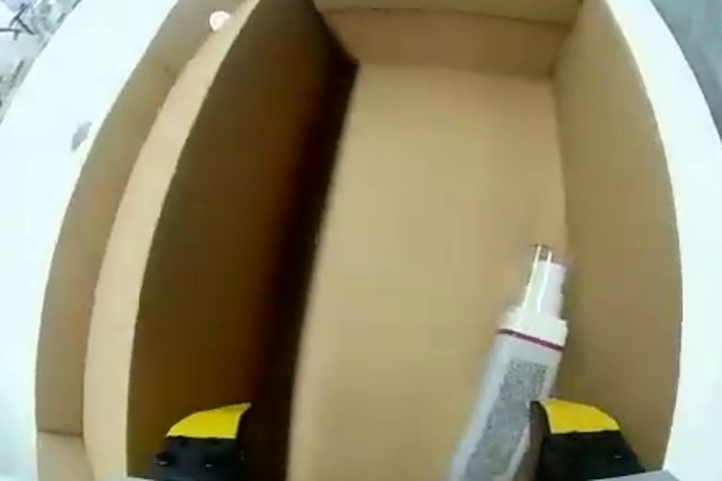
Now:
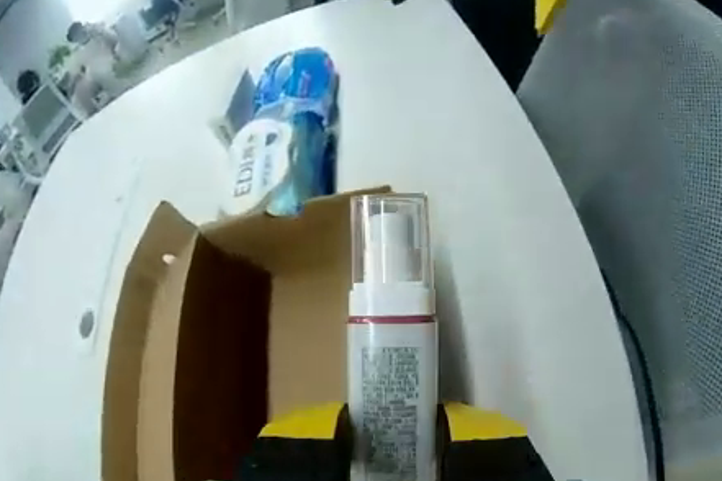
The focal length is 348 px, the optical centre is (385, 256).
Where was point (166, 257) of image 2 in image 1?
[214, 18]
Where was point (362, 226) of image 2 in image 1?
moved
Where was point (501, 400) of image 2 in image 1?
hidden
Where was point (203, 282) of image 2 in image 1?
[275, 22]
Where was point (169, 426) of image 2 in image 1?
[148, 226]
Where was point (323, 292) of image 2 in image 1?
[433, 100]
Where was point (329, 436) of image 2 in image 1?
on the gripper
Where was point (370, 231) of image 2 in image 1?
moved
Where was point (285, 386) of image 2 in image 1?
[355, 212]
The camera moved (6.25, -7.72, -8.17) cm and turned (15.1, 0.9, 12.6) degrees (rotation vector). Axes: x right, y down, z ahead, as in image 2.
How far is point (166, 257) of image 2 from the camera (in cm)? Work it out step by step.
Match in image 1: (214, 18)
Lens distortion: too large to triangulate
Estimated depth ≈ 27.3 cm
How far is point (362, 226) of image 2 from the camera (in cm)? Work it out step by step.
Match in image 1: it moved, so can't triangulate
Estimated depth ≈ 11.5 cm
